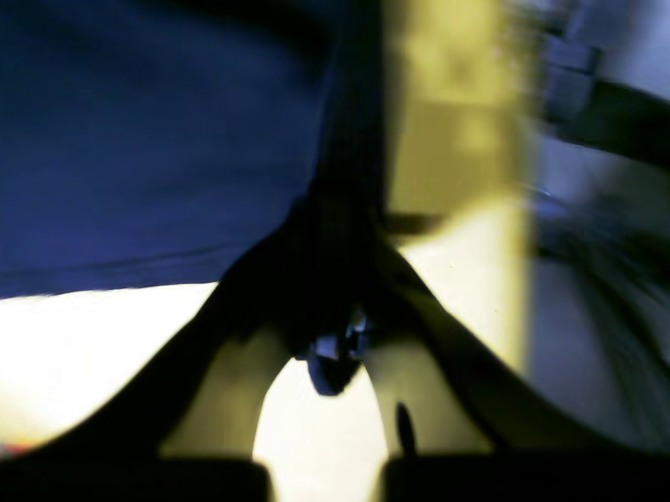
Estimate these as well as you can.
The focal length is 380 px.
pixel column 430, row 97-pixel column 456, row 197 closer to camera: pixel column 430, row 97
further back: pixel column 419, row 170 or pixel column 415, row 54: pixel column 419, row 170
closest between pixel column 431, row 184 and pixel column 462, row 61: pixel column 462, row 61
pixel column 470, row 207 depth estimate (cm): 18.1
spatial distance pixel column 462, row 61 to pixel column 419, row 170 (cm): 4.6
